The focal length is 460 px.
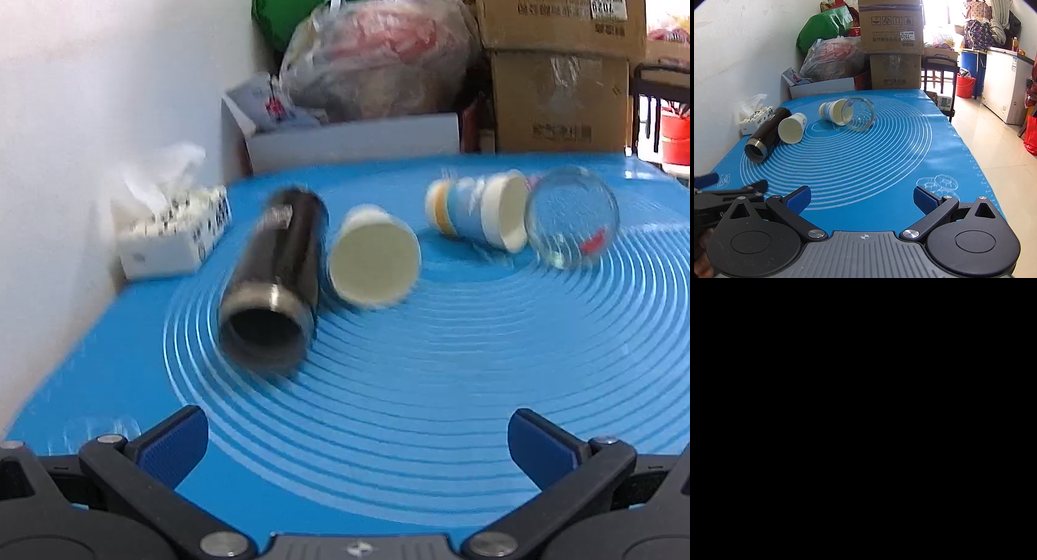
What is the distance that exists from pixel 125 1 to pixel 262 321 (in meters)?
0.460

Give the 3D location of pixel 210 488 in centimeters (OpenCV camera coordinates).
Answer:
(-7.2, 10.9, 21.8)

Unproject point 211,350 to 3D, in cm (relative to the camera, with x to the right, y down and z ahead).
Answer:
(-10.0, 5.2, 32.9)

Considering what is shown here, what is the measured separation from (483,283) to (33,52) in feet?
1.509

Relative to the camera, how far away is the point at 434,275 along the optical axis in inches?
14.93

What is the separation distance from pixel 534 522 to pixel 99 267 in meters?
0.469

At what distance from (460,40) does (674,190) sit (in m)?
0.457

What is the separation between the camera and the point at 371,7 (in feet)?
2.366

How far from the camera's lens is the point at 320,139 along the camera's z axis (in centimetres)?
72.9

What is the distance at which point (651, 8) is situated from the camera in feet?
2.112

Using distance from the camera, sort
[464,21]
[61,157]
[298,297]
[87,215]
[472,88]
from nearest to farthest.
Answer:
[298,297], [61,157], [87,215], [464,21], [472,88]

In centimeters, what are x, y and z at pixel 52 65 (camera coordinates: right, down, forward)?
(-28.6, -21.2, 34.5)

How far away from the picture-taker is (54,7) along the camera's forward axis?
0.329 meters

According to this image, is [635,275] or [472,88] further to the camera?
[472,88]

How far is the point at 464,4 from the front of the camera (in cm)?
74.1

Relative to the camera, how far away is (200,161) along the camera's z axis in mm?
517

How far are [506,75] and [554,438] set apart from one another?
730 mm

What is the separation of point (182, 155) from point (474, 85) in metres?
0.589

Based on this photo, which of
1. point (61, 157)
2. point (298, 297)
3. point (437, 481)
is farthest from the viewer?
point (61, 157)

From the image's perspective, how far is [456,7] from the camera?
2.397 ft

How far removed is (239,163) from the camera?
78.9cm

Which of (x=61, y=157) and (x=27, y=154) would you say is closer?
(x=27, y=154)

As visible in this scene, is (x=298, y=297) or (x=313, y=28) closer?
(x=298, y=297)
